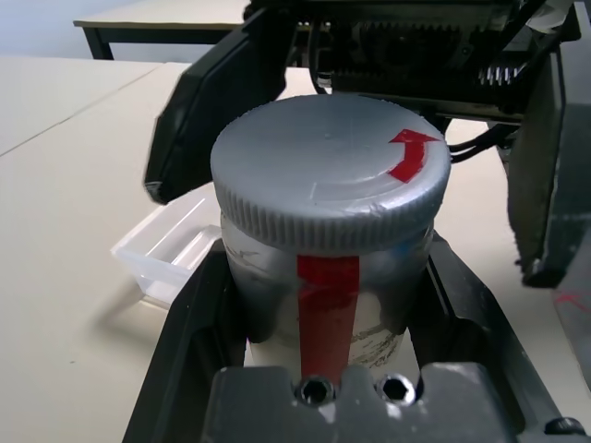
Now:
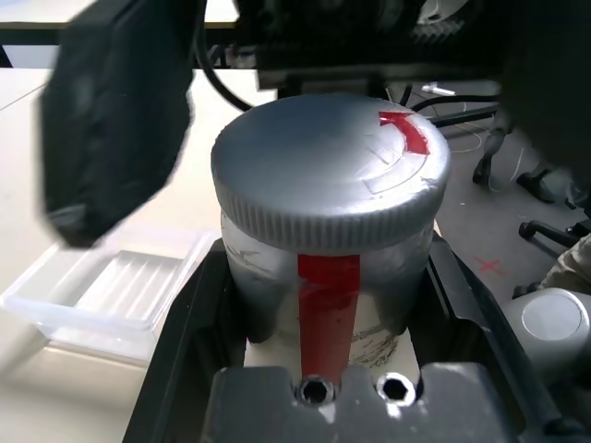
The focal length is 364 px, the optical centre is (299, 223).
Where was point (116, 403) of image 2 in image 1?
hidden
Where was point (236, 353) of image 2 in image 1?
on the gripper
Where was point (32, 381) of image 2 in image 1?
[130, 327]
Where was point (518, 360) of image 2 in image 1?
on the gripper
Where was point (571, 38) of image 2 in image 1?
out of view
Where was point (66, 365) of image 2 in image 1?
[158, 318]
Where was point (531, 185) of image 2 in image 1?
out of view
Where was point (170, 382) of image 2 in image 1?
on the gripper
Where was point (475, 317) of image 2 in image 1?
on the gripper
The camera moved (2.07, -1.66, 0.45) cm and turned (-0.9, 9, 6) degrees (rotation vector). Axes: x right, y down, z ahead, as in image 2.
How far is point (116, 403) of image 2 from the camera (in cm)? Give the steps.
In image 1: hidden, so can't triangulate
Estimated depth ~ 21.0 cm
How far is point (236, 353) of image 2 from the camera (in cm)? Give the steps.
In image 1: it moves with the camera, so can't triangulate
Estimated depth ~ 10.1 cm
